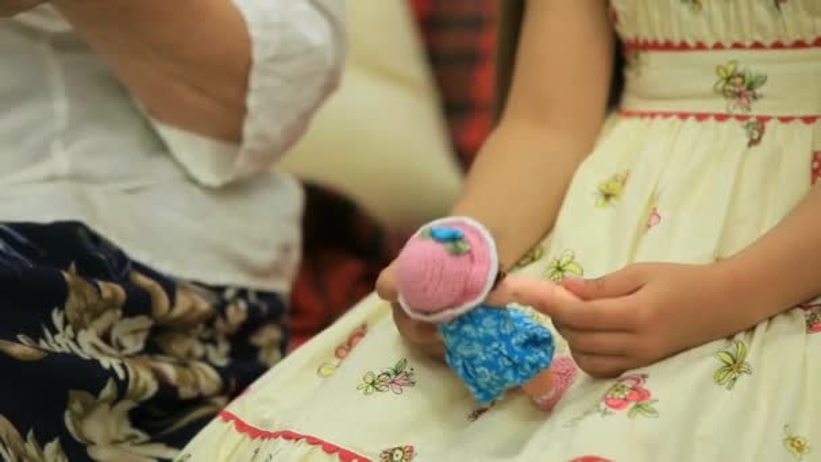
| sensor-to-handmade doll distance (m) | 0.90 |
| lens-to-doll's pink knitted hat distance (m) | 0.87 |
| camera-to-point x=712, y=385 distance (m) | 0.92 |
